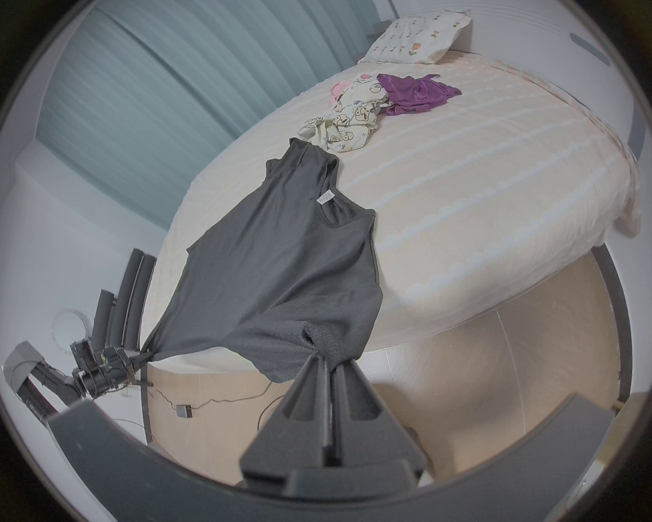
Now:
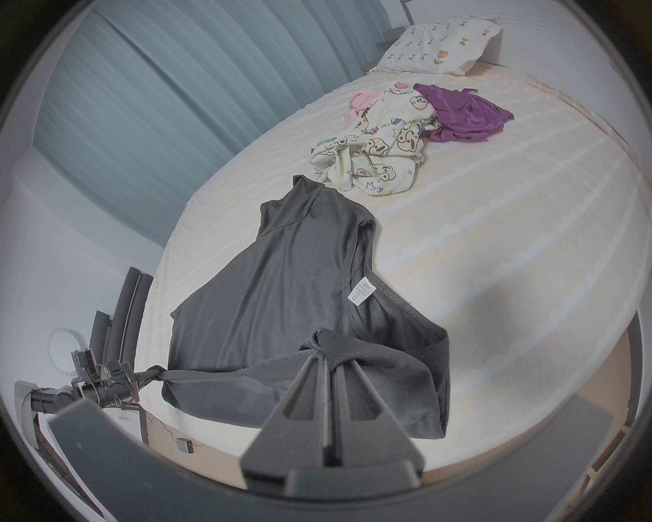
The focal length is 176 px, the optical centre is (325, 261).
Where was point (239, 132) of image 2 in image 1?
[239, 118]
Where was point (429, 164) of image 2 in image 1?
[381, 130]
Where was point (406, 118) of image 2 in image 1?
[364, 99]
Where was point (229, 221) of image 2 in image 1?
[236, 185]
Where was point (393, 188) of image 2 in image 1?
[352, 145]
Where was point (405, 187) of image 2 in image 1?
[360, 144]
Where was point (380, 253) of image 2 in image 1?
[340, 181]
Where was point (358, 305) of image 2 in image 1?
[322, 206]
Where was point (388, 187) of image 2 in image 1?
[348, 144]
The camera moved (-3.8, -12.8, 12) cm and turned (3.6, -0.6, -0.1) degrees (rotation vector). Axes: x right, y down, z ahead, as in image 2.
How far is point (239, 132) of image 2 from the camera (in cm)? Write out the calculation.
Same point in image 1: (239, 118)
Lens distortion: too large to triangulate
Estimated depth ≈ 113.6 cm
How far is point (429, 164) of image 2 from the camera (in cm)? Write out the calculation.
Same point in image 1: (381, 130)
Lens distortion: too large to triangulate
Estimated depth ≈ 25.1 cm
